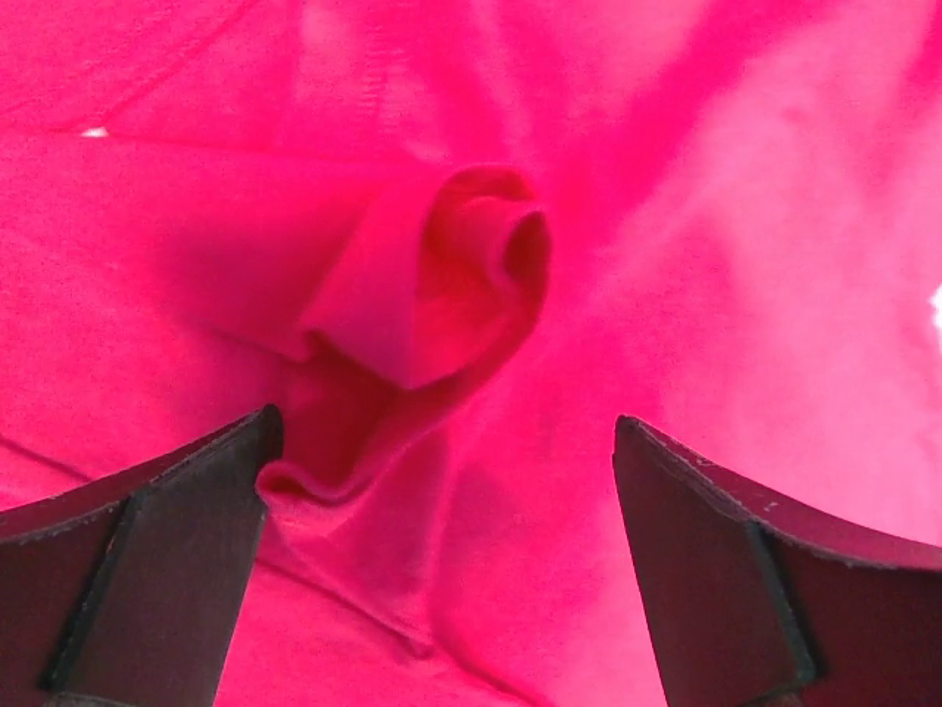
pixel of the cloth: x=736, y=220
